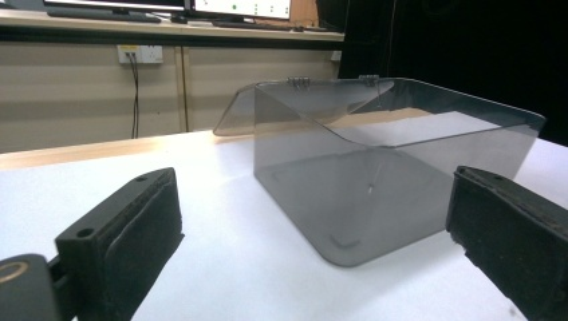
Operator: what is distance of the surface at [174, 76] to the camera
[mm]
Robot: 1355 millimetres.
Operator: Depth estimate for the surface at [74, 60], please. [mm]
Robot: The surface at [74, 60] sits about 1120 millimetres away.
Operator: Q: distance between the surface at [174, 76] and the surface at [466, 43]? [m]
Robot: Around 1.317 metres.
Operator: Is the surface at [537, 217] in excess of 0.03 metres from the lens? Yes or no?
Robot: yes
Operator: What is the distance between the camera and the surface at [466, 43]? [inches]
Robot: It's about 49.5 inches away.
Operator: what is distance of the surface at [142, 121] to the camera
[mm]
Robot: 1361 millimetres from the camera.
